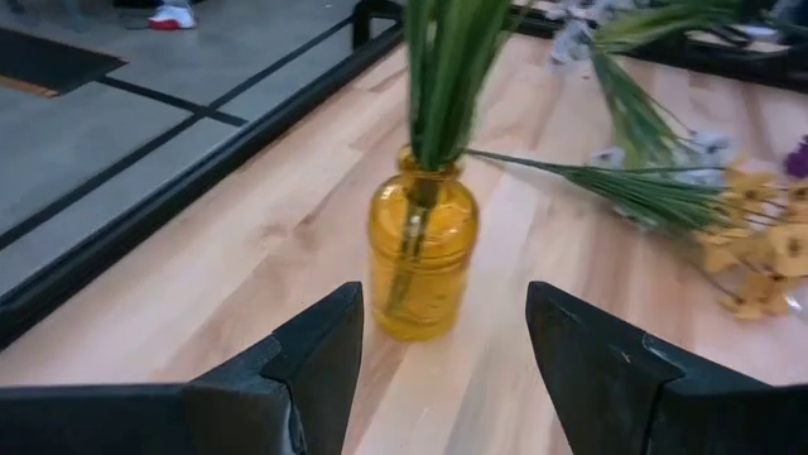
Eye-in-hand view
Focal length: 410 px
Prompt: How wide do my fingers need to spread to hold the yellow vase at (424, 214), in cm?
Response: approx. 5.7 centimeters

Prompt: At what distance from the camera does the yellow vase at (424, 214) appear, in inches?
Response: approx. 8.4 inches

